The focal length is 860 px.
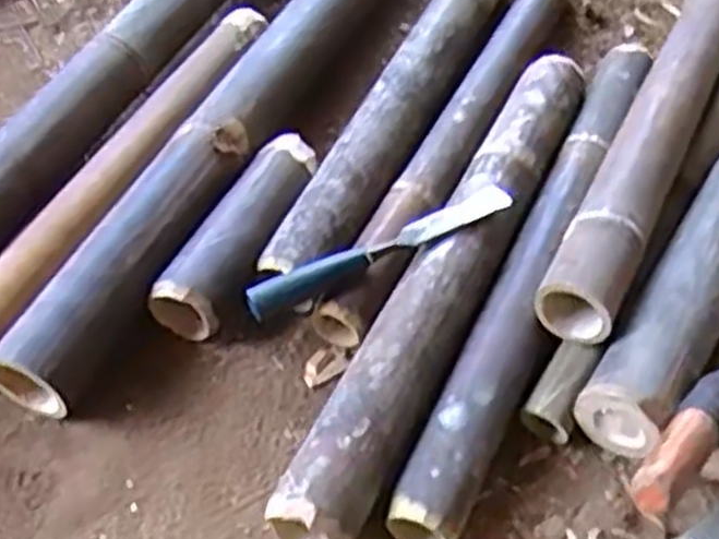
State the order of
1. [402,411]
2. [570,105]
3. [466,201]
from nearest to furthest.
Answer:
[402,411] → [466,201] → [570,105]

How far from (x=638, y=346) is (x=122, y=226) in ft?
1.345

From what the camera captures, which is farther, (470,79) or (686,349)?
(470,79)

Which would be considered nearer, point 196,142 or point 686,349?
point 686,349

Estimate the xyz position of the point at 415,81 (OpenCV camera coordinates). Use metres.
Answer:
(0.054, -0.184, 0.832)

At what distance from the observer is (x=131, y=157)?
762 millimetres

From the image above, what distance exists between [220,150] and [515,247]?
0.892 feet

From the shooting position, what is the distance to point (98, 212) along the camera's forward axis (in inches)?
28.19

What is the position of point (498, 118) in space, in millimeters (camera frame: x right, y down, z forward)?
(131, -144, 812)

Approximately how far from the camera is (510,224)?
735 mm

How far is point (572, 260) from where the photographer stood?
0.655m

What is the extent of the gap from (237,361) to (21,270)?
18.9 centimetres

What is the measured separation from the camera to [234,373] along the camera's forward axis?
2.247ft

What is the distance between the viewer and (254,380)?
68.3 cm

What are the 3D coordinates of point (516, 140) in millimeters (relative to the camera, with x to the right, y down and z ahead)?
(142, -118, 781)

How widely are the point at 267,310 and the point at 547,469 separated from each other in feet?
0.781

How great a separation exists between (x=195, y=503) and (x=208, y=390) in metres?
0.092

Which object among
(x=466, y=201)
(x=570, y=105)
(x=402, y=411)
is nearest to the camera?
(x=402, y=411)

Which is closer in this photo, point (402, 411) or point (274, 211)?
point (402, 411)

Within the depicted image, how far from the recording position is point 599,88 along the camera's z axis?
845 mm

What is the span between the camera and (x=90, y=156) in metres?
0.777

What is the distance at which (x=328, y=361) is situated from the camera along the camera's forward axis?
2.261ft

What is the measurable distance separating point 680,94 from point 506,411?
348 millimetres
